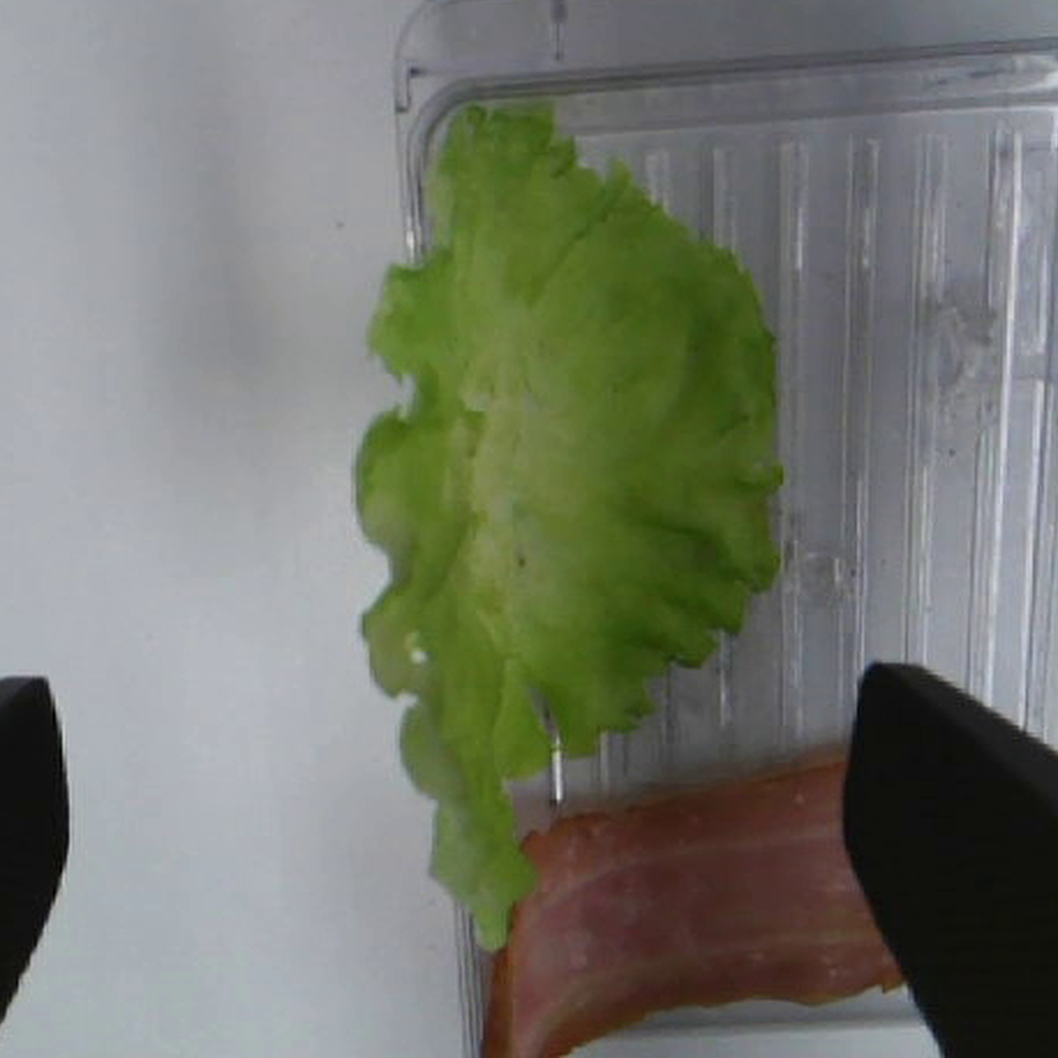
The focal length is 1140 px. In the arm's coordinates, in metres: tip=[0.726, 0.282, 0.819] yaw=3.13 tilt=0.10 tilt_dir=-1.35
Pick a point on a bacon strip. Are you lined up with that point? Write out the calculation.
Bacon strip: at (717, 895)
Where the gripper would land: (455, 501)
Gap right in the picture ≈ 0.051 m
Gap up in the picture ≈ -0.073 m
Picture right, in the arm's axes = (cos(yaw), sin(yaw)) = (cos(3.13), sin(3.13)) = (-1.000, 0.012)
Picture up, in the arm's axes = (-sin(yaw), cos(yaw)) = (-0.012, -1.000)
Move = gap right × picture right + gap up × picture up = 0.051 × (-1.000, 0.012) + (-0.073) × (-0.012, -1.000) = (-0.050, 0.074) m
Goal = tip + move = (0.726, 0.282) + (-0.050, 0.074) = (0.676, 0.356) m
Distance to move = √((-0.050)² + 0.074²) = 0.089 m
Lined up (within 0.02 m)? 0.089 ≥ 0.02, so no
